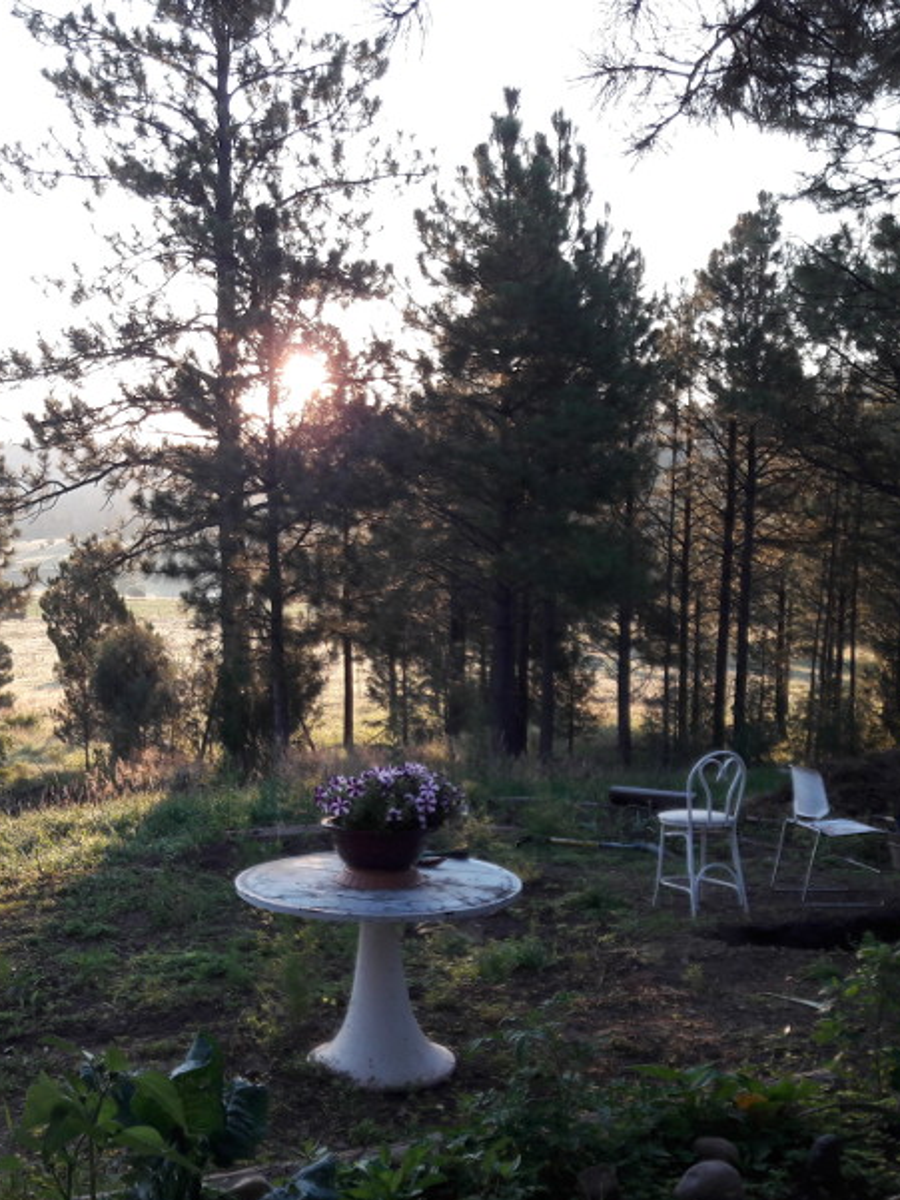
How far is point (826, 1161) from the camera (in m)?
4.38
